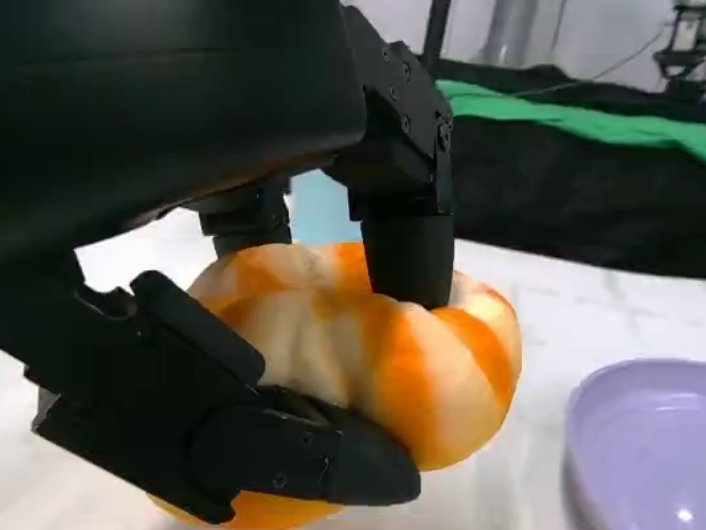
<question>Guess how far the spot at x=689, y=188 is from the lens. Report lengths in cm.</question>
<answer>63.8 cm</answer>
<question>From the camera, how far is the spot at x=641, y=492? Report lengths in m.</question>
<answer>0.213 m</answer>
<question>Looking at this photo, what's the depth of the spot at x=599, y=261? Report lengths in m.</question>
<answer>0.694 m</answer>
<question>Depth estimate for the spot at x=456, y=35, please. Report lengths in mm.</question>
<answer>1615 mm</answer>
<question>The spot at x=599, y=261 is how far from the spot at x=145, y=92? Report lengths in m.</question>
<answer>0.726 m</answer>
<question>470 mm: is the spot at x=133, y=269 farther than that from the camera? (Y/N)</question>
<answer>N</answer>
